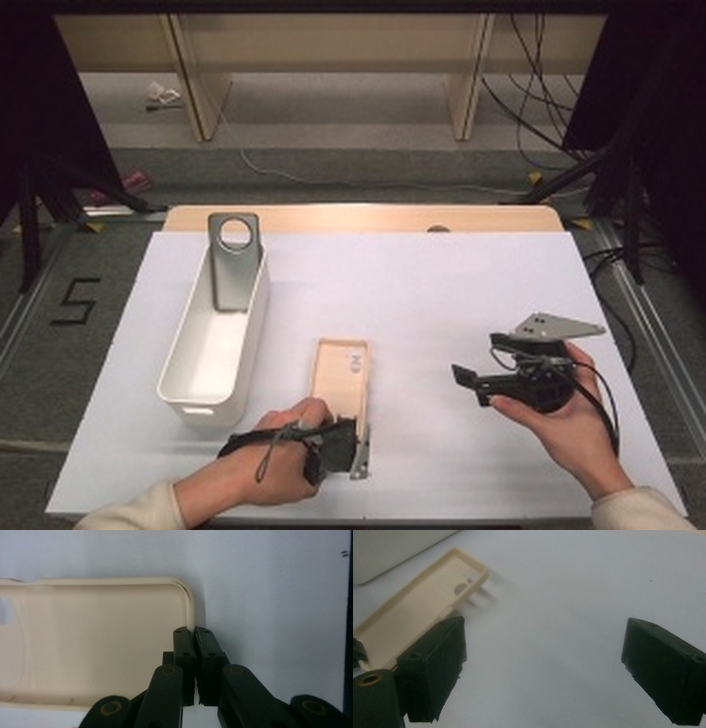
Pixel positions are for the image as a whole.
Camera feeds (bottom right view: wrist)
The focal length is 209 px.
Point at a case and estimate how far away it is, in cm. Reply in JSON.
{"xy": [426, 602], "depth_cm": 27.0}
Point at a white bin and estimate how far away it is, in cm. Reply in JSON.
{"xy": [399, 532], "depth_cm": 30.4}
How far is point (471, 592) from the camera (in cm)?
26.3
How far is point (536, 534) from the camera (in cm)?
34.4
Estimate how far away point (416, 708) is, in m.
0.067
